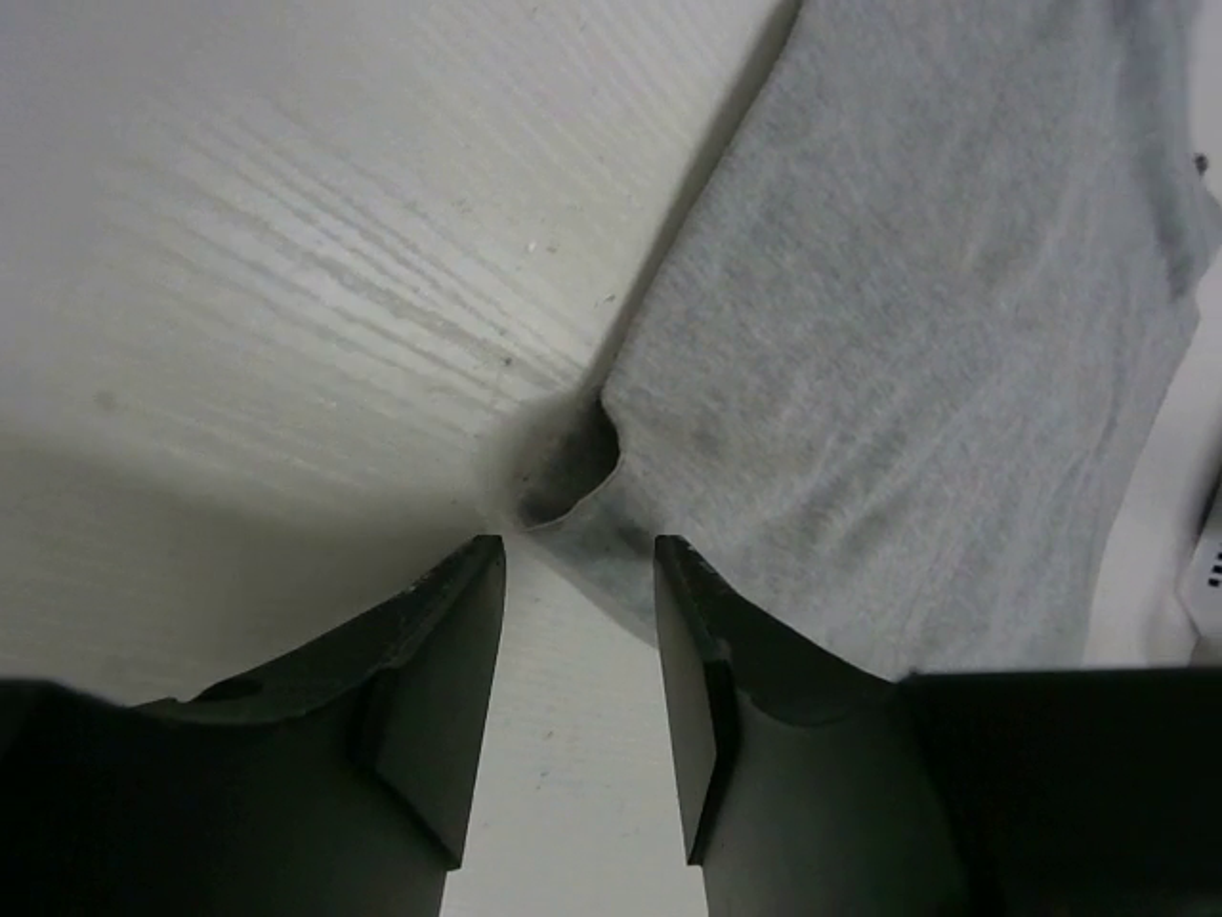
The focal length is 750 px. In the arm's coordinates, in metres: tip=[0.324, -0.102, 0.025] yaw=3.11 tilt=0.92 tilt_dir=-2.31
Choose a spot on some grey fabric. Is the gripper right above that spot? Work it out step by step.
Grey fabric: at (913, 325)
Going straight down, the gripper lands at: (534, 536)
Offset right in the image: about 0.149 m
Offset up in the image: about 0.040 m
Image right, in the arm's axes = (cos(yaw), sin(yaw)) = (cos(3.11), sin(3.11)) = (-1.000, 0.032)
Image up, in the arm's axes = (-sin(yaw), cos(yaw)) = (-0.032, -1.000)
Move = offset right * image right + offset up * image up = 0.149 * (-1.000, 0.032) + 0.040 * (-0.032, -1.000) = (-0.150, -0.035) m
Target = tip + move = (0.324, -0.102) + (-0.150, -0.035) = (0.174, -0.137) m
Distance to move = sqrt((-0.150)^2 + (-0.035)^2) = 0.154 m
Lined up (within 0.02 m)? 0.154 >= 0.02, so no
